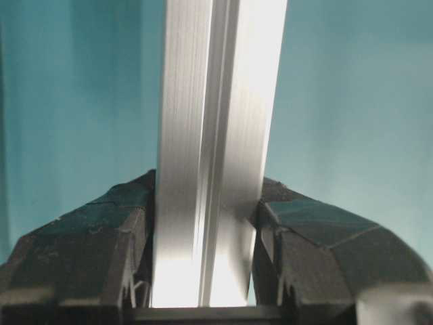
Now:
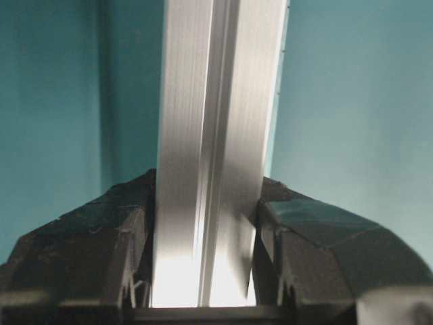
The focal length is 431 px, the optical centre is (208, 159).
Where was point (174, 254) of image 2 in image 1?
moved
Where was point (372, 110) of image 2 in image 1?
[308, 90]
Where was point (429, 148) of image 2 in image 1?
[345, 114]
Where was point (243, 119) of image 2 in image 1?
moved
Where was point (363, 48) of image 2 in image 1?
[301, 52]
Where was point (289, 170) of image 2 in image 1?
hidden
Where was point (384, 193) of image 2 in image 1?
[318, 143]
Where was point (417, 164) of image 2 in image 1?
[337, 124]
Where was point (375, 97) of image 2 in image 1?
[310, 82]
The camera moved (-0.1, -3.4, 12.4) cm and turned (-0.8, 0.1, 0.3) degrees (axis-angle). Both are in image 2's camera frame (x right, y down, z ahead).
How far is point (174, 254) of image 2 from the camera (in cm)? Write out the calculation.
Same point in image 1: it moved, so can't triangulate
Depth ≈ 12.2 cm
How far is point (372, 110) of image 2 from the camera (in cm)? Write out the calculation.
Same point in image 1: (308, 90)
Lens distortion: small
With the camera's turn undone = (308, 90) rotated by (0.8, -0.1, -0.3) degrees = (307, 83)
Disparity in x = 307 - 372 = -65 px
Pixels from centre = 307 - 208 = 99 px
Depth = (focal length × move right - pixels from centre × move ahead) / disparity = (431 × (-0.1) - 99 × 12.4) / (-65) = (-43.1 - 1227.6) / (-65) = -1270.7 / (-65) = 19.5 cm
